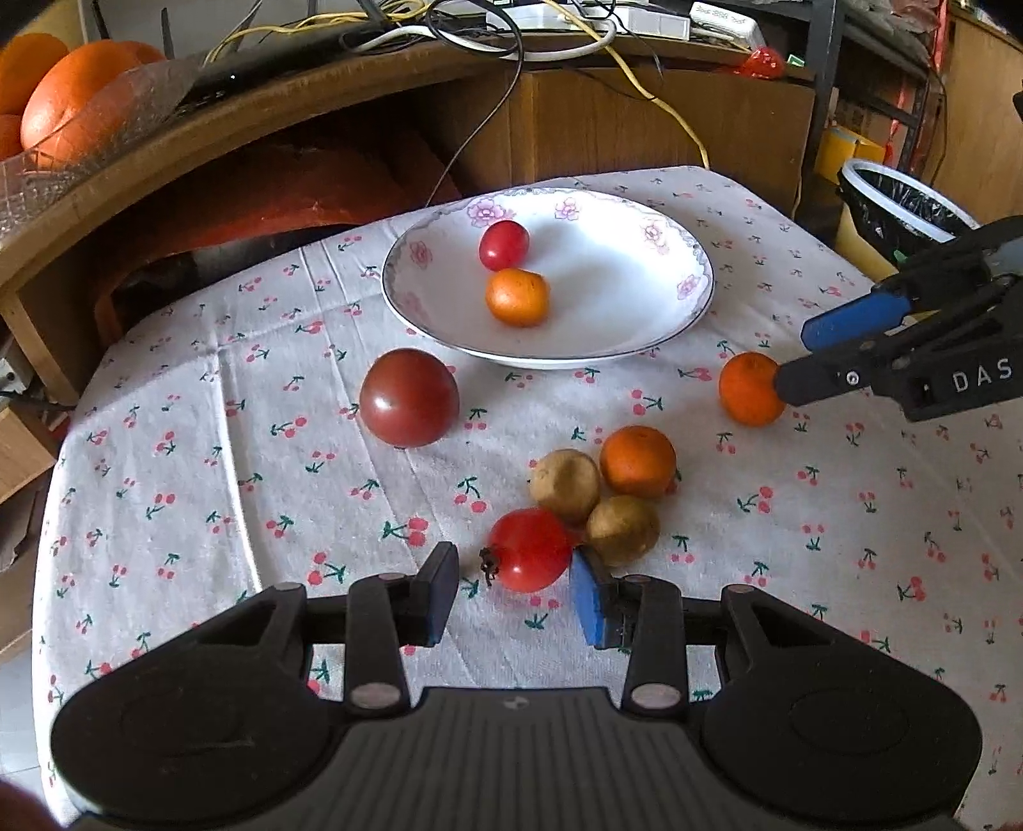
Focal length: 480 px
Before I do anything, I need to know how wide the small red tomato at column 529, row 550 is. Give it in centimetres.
It's about 2.7 cm across.
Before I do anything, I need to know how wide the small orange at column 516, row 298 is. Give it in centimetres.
It's about 3.3 cm across.
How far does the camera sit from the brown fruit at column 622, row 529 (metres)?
The depth is 0.160 m.
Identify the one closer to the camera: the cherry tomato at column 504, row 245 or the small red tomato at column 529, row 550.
The small red tomato is closer.
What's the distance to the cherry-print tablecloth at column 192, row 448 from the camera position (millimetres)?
The camera is 207 mm from the cherry-print tablecloth at column 192, row 448.
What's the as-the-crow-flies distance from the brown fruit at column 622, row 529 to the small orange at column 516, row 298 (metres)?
Roughly 0.129 m.
